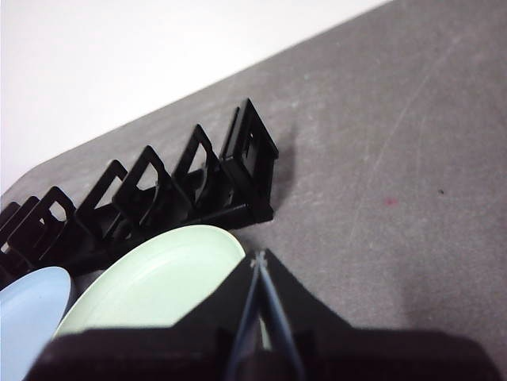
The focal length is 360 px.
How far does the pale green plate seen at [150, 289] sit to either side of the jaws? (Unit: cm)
Left 11 centimetres.
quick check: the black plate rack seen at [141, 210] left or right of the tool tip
Left.
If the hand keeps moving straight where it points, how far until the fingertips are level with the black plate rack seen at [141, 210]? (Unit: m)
0.25 metres.
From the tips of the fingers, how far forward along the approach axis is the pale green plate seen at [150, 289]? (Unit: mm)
180 millimetres.
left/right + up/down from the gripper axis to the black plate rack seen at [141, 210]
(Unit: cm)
Left 13 centimetres, down 10 centimetres.
